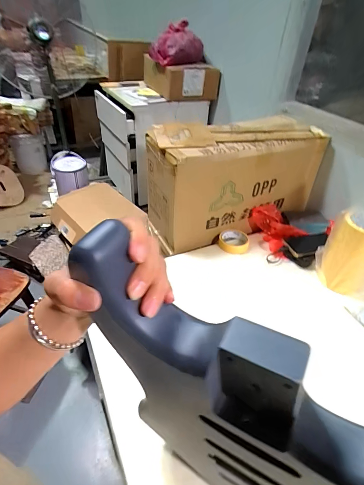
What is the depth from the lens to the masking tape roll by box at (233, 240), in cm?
87.8
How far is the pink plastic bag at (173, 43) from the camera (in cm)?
122.9
